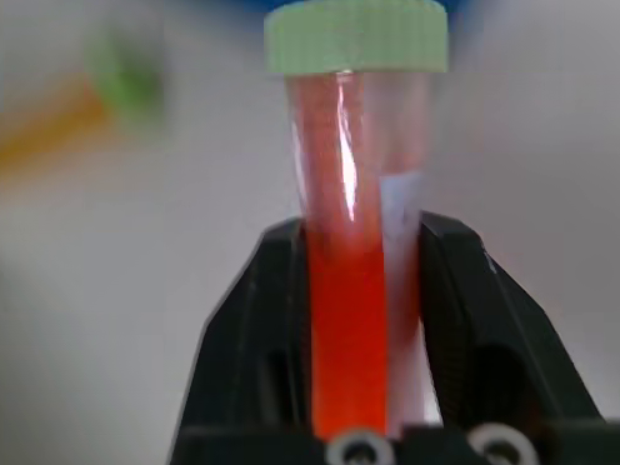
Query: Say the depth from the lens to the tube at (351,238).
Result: around 8.7 centimetres
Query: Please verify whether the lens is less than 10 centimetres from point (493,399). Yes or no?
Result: yes
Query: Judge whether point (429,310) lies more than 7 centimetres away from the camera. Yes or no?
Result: yes
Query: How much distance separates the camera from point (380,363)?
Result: around 9.1 centimetres
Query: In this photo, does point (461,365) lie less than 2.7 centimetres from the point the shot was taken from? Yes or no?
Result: no
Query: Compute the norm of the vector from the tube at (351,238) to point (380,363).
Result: around 2.4 centimetres
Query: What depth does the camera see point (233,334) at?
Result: around 6.8 centimetres
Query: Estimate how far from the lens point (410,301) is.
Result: around 9.1 centimetres
